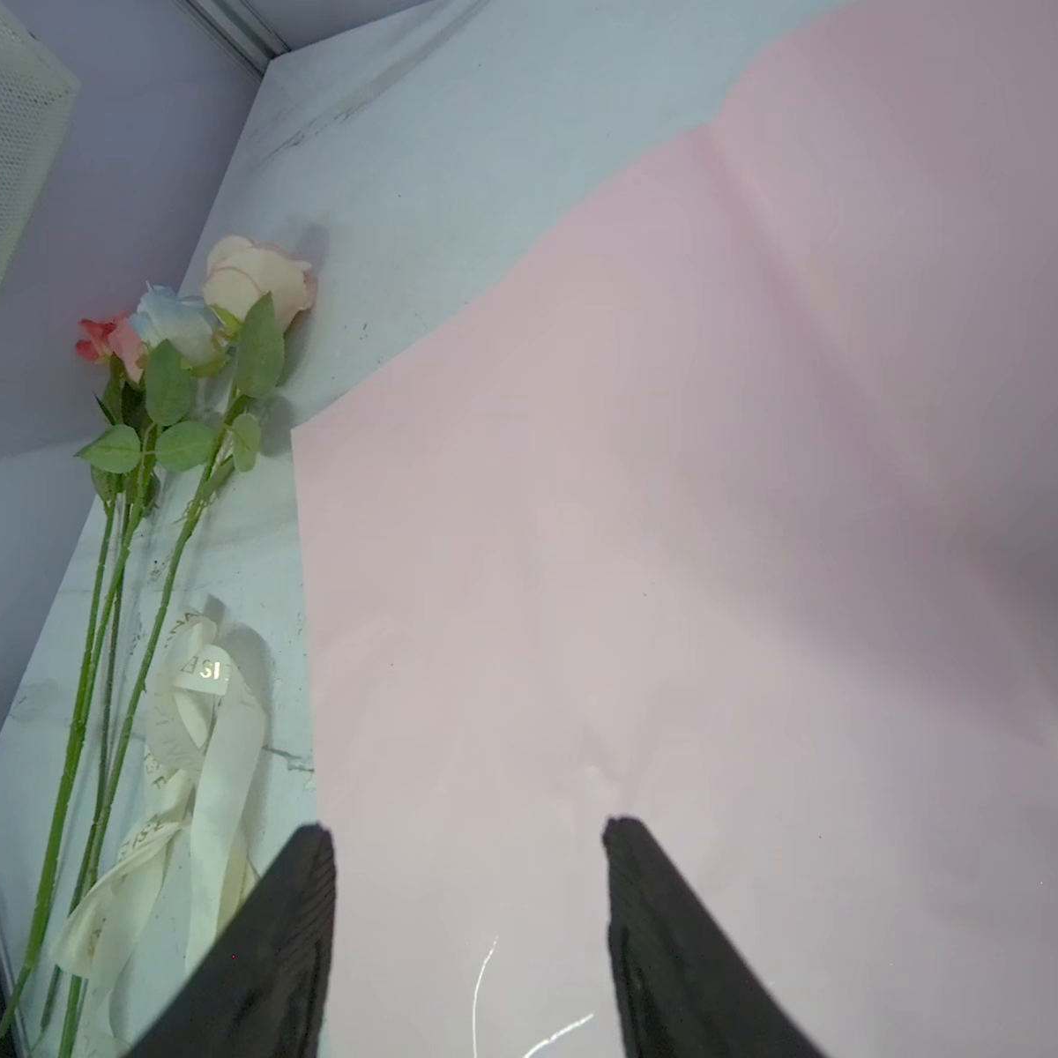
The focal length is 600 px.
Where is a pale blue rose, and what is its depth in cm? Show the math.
Pixel: (168, 317)
Edges: (138, 304), (213, 341)
Apparent span = sqrt((213 - 138)**2 + (341 - 304)**2) = 84 px
Actual span ~ 5.6 cm
Depth = focal length * actual span / apparent span = 600 * 5.6 / 84 = 40.0 cm
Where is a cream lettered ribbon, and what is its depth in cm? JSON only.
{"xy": [204, 725], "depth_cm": 32.7}
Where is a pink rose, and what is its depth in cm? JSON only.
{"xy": [251, 270], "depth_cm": 37.5}
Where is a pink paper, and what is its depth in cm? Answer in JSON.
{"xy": [809, 534], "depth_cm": 18.5}
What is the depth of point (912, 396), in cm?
17.8
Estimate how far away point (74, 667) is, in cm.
48.8
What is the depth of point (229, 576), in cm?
38.3
